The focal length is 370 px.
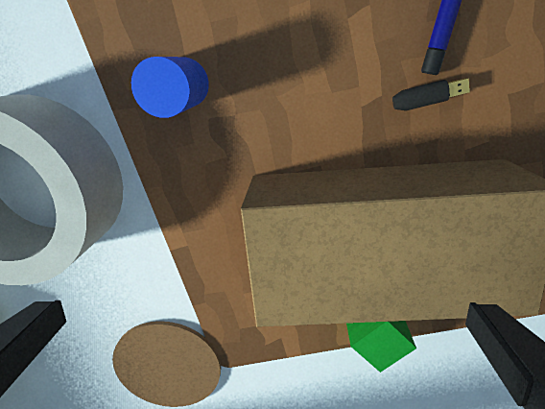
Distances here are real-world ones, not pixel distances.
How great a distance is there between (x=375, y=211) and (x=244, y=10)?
0.448ft

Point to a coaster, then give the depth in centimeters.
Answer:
(167, 364), 31.0 centimeters

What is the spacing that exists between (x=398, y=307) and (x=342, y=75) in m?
0.141

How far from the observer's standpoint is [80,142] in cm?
22.3

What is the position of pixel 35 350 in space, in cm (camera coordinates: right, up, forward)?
(-5.2, -3.2, 8.3)

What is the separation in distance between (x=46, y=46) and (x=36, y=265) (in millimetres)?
133

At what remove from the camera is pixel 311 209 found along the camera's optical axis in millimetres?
190

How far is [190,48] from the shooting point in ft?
0.728

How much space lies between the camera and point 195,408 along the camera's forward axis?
335 millimetres

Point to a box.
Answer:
(398, 242)

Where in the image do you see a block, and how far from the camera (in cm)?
(381, 342), 25.3 cm

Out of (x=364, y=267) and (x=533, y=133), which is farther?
(x=533, y=133)

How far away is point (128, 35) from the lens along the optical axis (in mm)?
222

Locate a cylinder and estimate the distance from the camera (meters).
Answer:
(169, 84), 0.188 meters

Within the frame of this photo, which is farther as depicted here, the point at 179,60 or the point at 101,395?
the point at 101,395

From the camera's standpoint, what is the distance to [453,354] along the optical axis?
295 millimetres

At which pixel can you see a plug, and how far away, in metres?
(430, 94), 0.212 metres

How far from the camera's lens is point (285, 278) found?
0.677 feet

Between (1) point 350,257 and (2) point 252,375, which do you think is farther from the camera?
(2) point 252,375

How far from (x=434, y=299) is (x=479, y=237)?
0.043 metres

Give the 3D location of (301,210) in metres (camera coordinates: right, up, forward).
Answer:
(0.015, -0.003, 0.191)

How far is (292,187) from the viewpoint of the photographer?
217 millimetres
